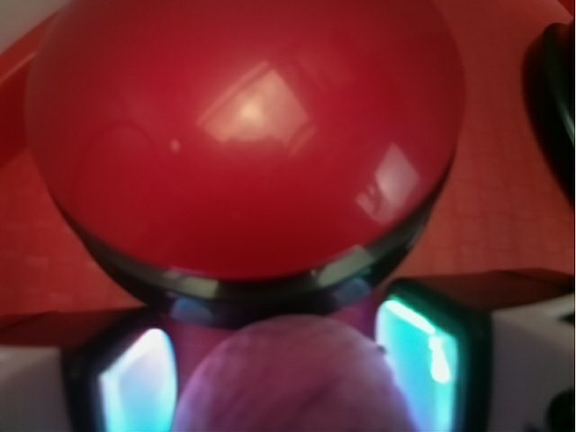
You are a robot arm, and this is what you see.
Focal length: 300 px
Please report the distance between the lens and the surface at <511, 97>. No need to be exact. 9 centimetres
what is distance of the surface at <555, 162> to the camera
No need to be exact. 8 centimetres
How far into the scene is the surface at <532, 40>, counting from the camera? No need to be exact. 9 centimetres
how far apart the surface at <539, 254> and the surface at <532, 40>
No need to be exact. 8 centimetres
